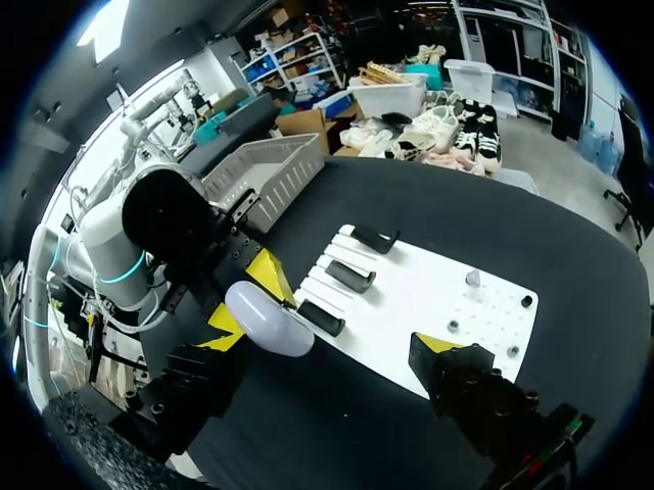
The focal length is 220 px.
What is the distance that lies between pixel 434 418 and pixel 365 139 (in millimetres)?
984

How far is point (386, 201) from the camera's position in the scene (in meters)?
0.339

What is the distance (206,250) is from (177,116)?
204.6 cm

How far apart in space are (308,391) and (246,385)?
0.098 meters

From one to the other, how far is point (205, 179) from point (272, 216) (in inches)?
13.08

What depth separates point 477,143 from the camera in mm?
587

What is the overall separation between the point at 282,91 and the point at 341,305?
4.198m

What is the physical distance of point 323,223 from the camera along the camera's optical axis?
0.363m

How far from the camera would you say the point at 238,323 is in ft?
0.343

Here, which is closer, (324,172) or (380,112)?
(324,172)

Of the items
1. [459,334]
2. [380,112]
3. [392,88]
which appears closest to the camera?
[459,334]

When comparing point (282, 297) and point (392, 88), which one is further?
point (392, 88)

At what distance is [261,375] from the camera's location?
25.2 cm

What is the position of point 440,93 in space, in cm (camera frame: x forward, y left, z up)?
(82.2, -60.4, 90.4)

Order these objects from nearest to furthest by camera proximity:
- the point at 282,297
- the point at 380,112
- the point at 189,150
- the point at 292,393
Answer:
the point at 282,297 → the point at 292,393 → the point at 380,112 → the point at 189,150

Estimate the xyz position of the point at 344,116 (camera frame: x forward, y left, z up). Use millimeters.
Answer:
(1703, -123, 1301)

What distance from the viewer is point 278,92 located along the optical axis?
3.005 meters

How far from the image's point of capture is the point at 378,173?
0.388 meters

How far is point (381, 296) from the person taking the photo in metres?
0.248

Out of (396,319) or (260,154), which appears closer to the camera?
(396,319)

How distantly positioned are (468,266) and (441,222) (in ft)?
0.277

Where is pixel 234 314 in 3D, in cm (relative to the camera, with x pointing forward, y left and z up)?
(10.5, 5.3, -3.2)

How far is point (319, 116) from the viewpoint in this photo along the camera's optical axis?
1263 millimetres
